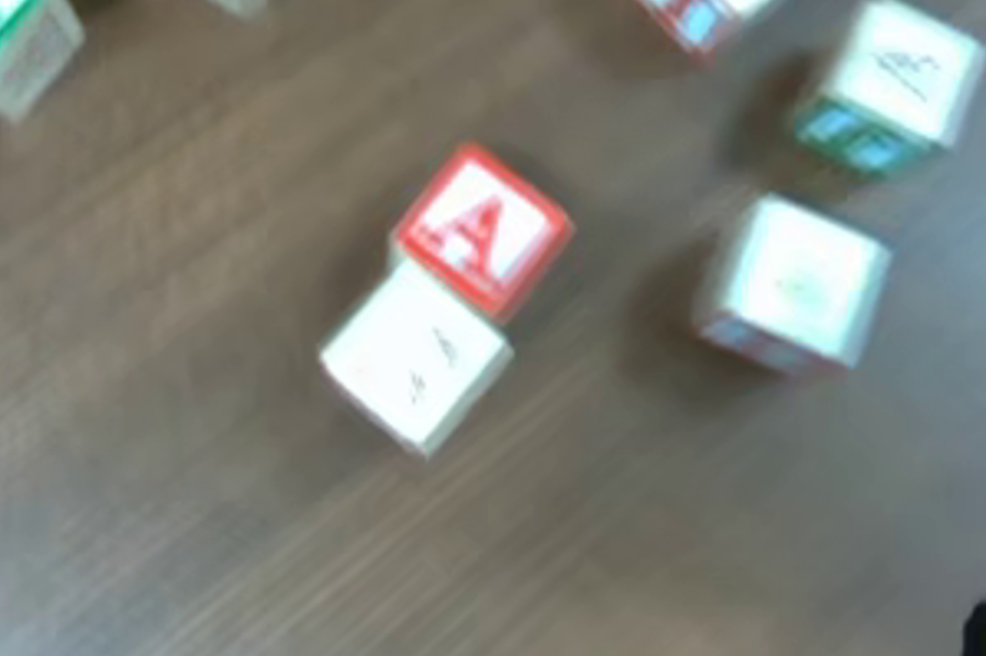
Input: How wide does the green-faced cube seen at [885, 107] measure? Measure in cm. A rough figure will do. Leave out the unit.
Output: 4
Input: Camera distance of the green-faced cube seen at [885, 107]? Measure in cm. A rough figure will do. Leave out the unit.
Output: 26
